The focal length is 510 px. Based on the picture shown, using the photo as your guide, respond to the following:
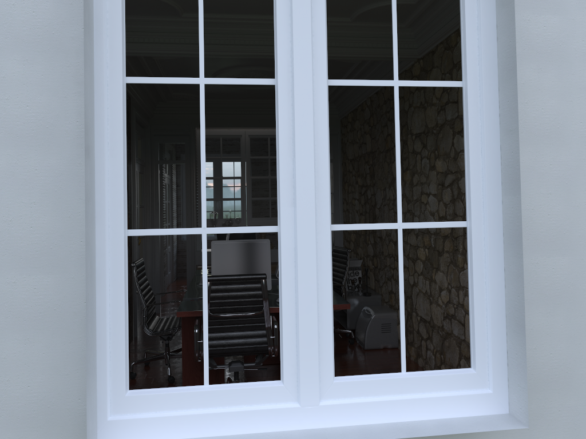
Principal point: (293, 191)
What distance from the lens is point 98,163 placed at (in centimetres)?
176

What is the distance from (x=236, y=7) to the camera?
3826 mm

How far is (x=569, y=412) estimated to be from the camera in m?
2.10

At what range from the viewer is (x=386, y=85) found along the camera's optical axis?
1940mm

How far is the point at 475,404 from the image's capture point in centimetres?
191

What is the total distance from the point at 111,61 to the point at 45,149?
0.41 meters

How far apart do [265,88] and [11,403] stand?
5.04 metres

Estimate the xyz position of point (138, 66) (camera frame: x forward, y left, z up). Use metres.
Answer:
(5.37, 1.63, 1.32)

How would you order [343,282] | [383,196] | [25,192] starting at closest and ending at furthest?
1. [25,192]
2. [343,282]
3. [383,196]

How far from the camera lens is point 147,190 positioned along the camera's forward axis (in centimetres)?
711

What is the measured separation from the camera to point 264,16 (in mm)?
4000

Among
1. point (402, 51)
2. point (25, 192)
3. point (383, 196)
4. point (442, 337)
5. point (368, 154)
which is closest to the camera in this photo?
point (25, 192)

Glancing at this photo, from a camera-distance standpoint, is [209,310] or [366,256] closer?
[209,310]

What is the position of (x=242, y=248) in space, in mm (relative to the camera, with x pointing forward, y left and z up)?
(4164, 412, -470)

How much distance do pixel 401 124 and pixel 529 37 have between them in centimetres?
291

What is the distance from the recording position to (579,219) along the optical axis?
6.99 feet

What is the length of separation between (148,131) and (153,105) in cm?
41

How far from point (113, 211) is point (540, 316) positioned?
5.72 ft

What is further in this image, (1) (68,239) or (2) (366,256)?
(2) (366,256)

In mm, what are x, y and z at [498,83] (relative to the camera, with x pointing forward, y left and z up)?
(1959, -793, 416)

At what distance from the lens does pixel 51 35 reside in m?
1.88

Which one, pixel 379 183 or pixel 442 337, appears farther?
pixel 379 183

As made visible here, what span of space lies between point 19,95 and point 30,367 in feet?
3.26
